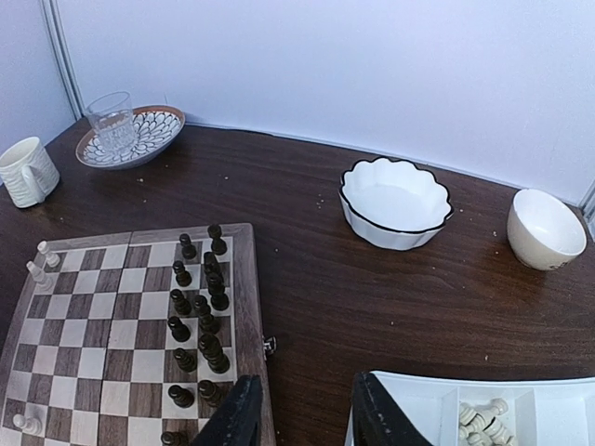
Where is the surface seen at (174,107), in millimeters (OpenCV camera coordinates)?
(-242, -215, 539)

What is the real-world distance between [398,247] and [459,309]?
99 mm

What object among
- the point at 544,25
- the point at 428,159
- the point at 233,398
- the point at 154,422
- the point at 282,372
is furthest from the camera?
the point at 428,159

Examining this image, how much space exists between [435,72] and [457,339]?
0.372m

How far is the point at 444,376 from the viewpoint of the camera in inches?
9.76

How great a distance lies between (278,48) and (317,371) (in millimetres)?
459

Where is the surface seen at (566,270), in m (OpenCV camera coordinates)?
(0.372, 0.071, 0.331)

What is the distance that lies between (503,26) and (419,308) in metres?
0.407

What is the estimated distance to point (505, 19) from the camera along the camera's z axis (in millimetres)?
321

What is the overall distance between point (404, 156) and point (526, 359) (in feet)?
1.238

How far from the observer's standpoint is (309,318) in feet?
0.967

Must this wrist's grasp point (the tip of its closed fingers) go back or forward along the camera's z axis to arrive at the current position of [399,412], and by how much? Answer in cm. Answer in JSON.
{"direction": "back", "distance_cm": 2.5}

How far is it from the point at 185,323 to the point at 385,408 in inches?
9.09

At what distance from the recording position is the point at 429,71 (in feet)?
1.360

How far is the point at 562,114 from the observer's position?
1.224 ft

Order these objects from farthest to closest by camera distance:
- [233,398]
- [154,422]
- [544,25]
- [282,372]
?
1. [544,25]
2. [282,372]
3. [154,422]
4. [233,398]

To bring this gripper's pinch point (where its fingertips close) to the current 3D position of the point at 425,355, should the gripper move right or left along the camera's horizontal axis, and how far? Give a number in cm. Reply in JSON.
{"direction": "right", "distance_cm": 11.5}

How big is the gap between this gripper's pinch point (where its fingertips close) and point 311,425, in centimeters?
17.2

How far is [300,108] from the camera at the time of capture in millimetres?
520

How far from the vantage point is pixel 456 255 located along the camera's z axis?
0.352m

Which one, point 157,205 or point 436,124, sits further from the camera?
point 436,124

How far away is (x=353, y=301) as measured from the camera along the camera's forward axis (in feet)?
1.010

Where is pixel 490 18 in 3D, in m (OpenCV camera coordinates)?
(0.268, -0.288, 0.328)

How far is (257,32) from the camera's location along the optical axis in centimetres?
44.4

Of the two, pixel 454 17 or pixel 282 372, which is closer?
pixel 282 372

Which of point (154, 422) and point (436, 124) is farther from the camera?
point (436, 124)

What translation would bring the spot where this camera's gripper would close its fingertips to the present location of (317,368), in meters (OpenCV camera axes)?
(0.012, 0.076, 0.166)
